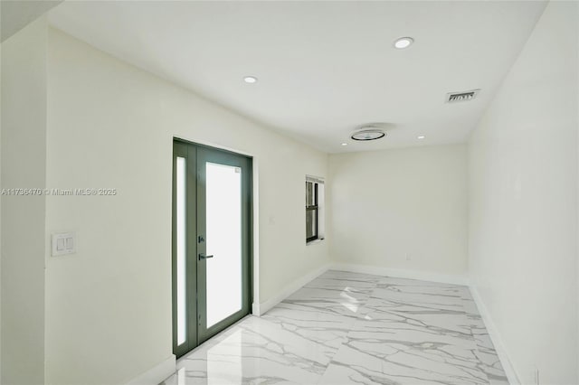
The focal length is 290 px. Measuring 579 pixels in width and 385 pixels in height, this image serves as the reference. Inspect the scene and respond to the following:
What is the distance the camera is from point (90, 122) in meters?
1.84

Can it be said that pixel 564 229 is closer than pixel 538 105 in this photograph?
Yes

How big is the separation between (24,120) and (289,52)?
1.43 meters

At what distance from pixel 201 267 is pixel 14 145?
6.47ft

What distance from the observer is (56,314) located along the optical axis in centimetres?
165

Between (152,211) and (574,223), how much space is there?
246cm

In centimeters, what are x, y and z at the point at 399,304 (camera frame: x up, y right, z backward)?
(-151, 149, -397)

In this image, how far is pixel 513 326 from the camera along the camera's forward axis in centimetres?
219

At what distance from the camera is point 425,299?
4148 millimetres

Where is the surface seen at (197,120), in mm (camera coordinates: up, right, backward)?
(658, -840, -2680)

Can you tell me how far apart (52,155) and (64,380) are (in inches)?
50.5

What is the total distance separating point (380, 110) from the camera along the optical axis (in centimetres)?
313

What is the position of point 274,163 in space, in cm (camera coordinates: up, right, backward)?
(40, -20, -400)

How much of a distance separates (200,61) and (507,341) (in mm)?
3180

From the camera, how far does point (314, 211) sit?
5.77m

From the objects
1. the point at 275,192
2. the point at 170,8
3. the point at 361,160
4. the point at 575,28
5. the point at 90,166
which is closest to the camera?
the point at 575,28

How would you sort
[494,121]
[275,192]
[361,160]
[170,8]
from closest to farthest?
[170,8] < [494,121] < [275,192] < [361,160]

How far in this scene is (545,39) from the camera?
1518 millimetres

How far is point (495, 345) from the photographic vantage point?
2.74 metres

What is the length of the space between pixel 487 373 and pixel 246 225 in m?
2.66

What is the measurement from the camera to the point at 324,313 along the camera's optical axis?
3660 mm

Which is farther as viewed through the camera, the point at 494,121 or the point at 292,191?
the point at 292,191

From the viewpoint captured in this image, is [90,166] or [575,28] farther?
[90,166]
